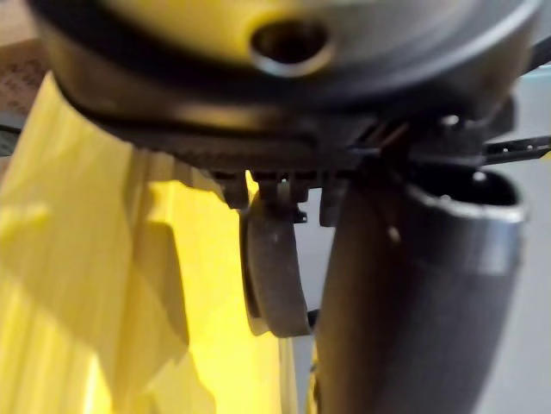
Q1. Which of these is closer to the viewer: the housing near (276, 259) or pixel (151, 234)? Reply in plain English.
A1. From the camera's viewpoint, the closer of the housing near (276, 259) and pixel (151, 234) is pixel (151, 234).

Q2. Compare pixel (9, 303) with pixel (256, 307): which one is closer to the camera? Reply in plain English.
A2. Between pixel (256, 307) and pixel (9, 303), the nearer to the camera turns out to be pixel (9, 303).

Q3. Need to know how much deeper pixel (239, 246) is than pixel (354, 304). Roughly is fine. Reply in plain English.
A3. Subtracting the depth of pixel (354, 304) from that of pixel (239, 246) gives 12 centimetres.

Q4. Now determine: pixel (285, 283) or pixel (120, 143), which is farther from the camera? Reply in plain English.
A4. For pixel (285, 283) versus pixel (120, 143), the deeper object is pixel (285, 283).

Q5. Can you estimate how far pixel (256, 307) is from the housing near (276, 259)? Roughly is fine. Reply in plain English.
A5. Straight-line distance, the housing near (276, 259) to pixel (256, 307): 5 centimetres.

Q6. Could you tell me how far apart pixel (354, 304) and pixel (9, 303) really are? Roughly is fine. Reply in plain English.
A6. The direct distance between pixel (354, 304) and pixel (9, 303) works out to 9 centimetres.

